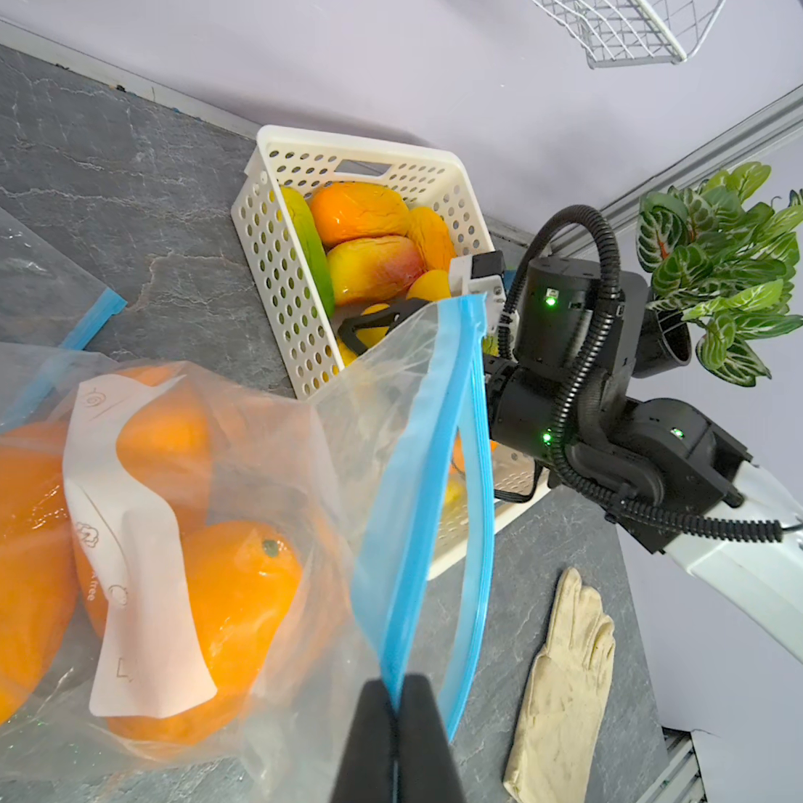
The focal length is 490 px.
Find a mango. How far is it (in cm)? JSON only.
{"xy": [355, 209], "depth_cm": 43.2}
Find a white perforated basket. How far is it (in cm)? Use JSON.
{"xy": [301, 157], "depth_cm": 40.1}
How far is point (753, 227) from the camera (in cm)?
44.0
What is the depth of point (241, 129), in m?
0.47
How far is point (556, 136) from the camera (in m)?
0.60
